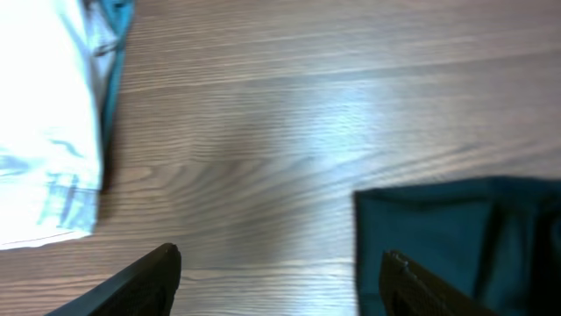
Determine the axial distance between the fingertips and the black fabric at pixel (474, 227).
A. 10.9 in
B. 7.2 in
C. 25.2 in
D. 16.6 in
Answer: B.
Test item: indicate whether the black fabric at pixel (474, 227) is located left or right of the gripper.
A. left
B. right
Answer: B.
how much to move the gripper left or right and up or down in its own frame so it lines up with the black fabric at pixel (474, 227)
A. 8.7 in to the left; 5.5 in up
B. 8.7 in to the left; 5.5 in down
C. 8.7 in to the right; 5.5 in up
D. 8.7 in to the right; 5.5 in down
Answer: D.
